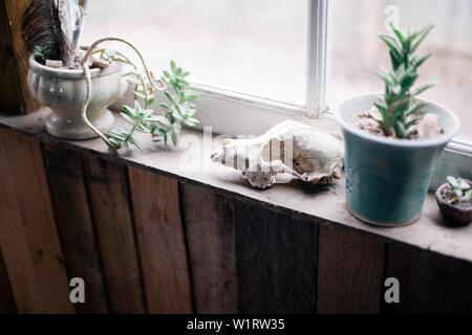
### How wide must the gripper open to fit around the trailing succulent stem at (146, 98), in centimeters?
About 14.7 centimetres.

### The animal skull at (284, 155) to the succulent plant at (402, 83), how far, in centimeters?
About 19.5 centimetres.

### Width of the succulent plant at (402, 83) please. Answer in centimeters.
About 5.0 centimetres.

